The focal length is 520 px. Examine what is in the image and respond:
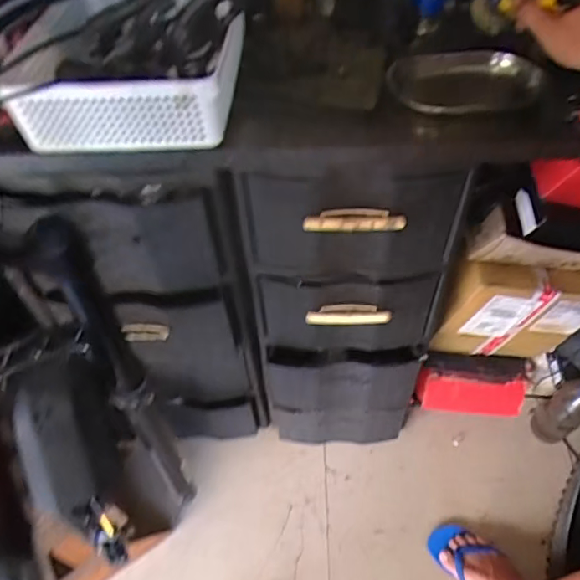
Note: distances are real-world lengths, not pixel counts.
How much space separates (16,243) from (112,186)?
266mm

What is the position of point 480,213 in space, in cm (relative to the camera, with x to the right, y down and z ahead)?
(32.1, -12.8, 86.0)

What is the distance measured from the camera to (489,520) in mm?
1156

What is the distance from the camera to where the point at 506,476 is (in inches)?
47.83

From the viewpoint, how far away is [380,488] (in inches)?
47.47

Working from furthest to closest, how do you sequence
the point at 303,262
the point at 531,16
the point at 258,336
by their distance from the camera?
the point at 258,336
the point at 303,262
the point at 531,16

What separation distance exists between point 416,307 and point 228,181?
1.307 ft

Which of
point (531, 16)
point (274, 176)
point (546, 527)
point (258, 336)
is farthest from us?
point (546, 527)

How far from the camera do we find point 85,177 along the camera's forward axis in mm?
671

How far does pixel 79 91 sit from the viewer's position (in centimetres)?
57.1

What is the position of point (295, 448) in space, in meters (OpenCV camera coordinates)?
(0.015, 0.390, 1.275)

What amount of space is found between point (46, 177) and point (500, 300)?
2.459 ft

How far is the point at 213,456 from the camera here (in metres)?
1.275

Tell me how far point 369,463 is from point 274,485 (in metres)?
0.233

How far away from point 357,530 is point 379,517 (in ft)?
0.189

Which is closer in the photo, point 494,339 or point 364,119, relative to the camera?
point 364,119

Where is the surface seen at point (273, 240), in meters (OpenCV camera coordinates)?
(-0.025, -0.074, 0.784)

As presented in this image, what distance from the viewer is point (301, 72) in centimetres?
77.4

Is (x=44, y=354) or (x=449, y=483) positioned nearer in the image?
(x=44, y=354)

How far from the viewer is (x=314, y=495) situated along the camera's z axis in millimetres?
1209

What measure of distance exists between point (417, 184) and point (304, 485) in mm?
830

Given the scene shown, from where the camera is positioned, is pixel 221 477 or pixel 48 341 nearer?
pixel 48 341

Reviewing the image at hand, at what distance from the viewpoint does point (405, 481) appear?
1.215 metres
